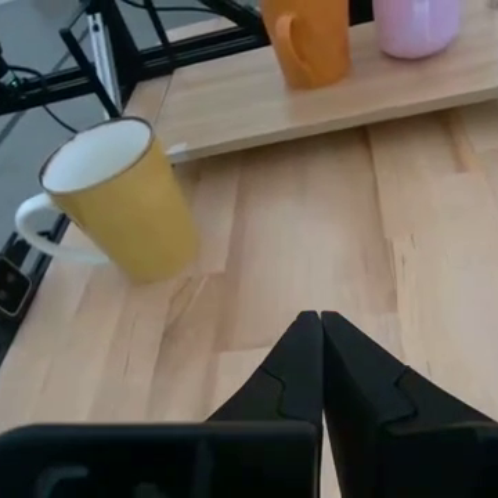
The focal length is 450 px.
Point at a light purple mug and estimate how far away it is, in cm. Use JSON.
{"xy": [417, 22], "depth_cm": 41.8}
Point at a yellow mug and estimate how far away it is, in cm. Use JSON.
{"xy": [109, 184], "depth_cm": 31.9}
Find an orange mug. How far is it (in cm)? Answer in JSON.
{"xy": [306, 22], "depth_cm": 40.7}
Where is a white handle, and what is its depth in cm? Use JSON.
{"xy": [39, 205], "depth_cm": 34.7}
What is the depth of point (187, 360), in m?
0.342
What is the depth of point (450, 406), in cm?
6.3
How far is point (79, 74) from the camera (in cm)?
73.2
